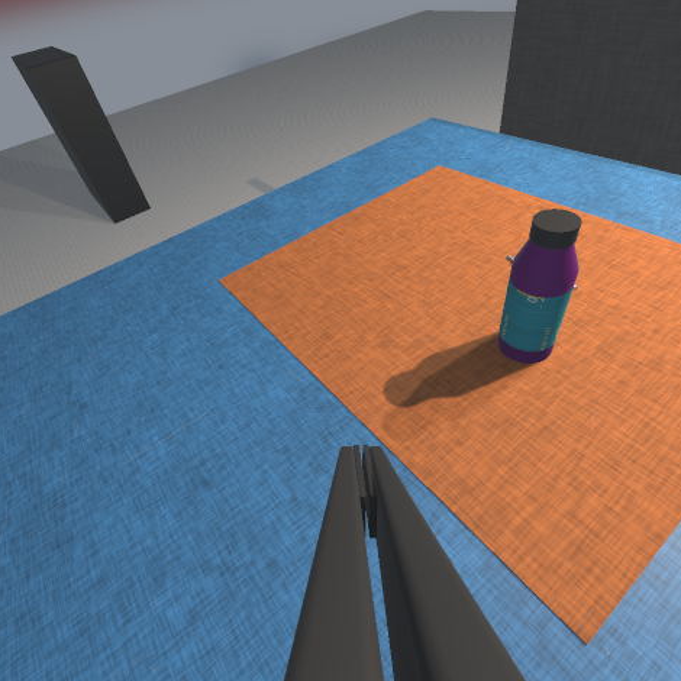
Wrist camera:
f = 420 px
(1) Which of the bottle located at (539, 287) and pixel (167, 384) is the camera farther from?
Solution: pixel (167, 384)
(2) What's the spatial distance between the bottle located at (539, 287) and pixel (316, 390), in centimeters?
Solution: 19.4
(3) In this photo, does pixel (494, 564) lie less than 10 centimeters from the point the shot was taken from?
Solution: No.
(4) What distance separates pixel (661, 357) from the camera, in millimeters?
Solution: 343
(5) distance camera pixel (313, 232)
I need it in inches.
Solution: 21.6
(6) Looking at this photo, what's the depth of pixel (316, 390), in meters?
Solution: 0.365
